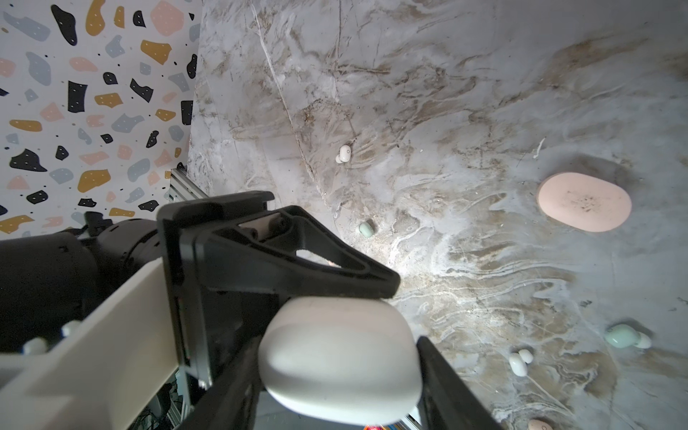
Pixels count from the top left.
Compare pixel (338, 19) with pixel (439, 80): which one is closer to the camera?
pixel (439, 80)

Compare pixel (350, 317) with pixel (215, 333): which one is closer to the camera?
pixel (350, 317)

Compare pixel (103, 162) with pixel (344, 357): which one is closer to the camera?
pixel (344, 357)

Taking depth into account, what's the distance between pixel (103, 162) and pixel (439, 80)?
682 mm

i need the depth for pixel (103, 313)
81 mm

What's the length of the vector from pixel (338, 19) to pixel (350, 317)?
368 mm

